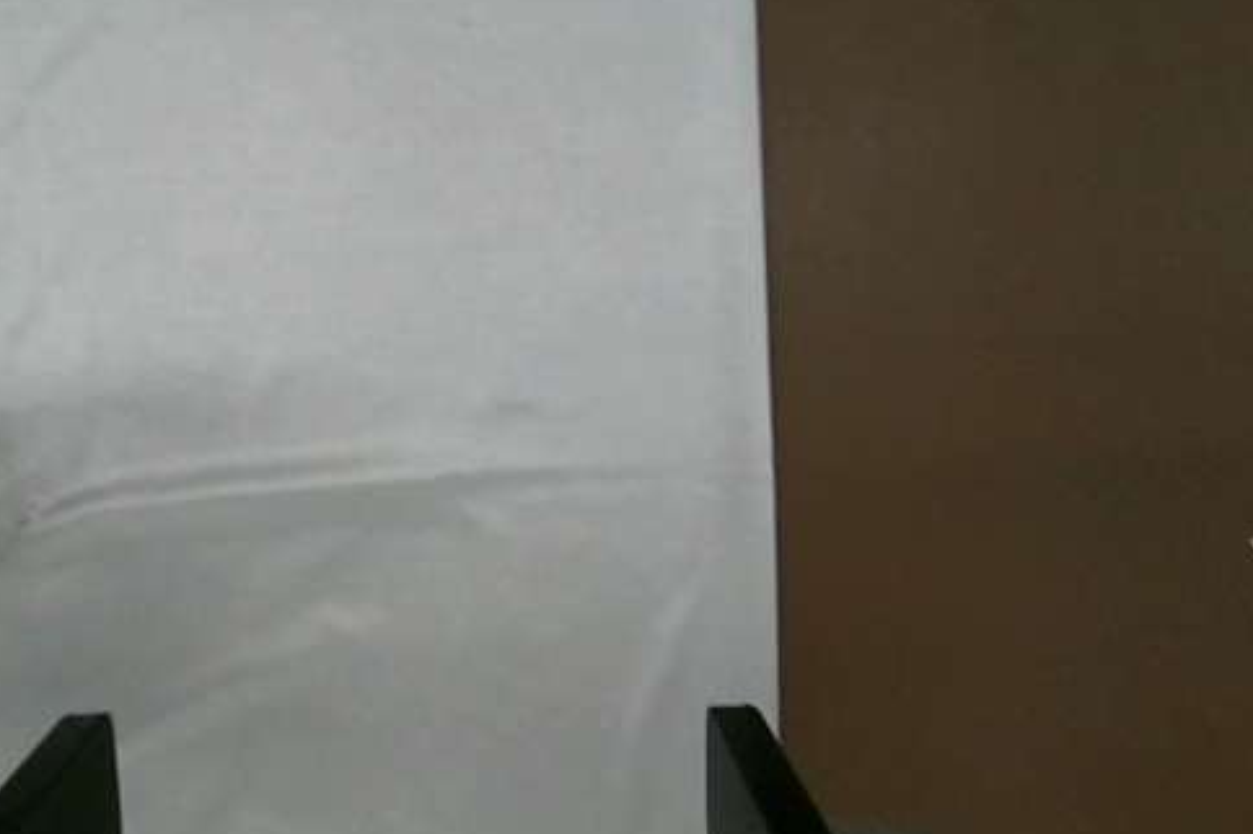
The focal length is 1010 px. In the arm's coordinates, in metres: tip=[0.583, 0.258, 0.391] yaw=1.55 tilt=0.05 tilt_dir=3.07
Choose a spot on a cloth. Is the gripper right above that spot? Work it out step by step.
Cloth: pixel (402, 200)
Where the gripper would land: (454, 416)
Error right in the picture ≈ -0.027 m
Error up in the picture ≈ 0.120 m
Picture right, in the arm's axes = (cos(yaw), sin(yaw)) = (cos(1.55), sin(1.55)) = (0.021, 1.000)
Picture up, in the arm's axes = (-sin(yaw), cos(yaw)) = (-1.000, 0.021)
Move = error right × picture right + error up × picture up = -0.027 × (0.021, 1.000) + 0.120 × (-1.000, 0.021) = (-0.121, -0.024) m
Target = tip + move = (0.583, 0.258) + (-0.121, -0.024) = (0.462, 0.234) m
Distance to move = √((-0.121)² + (-0.024)²) = 0.123 m
Lined up (within 0.02 m)? 0.123 ≥ 0.02, so no
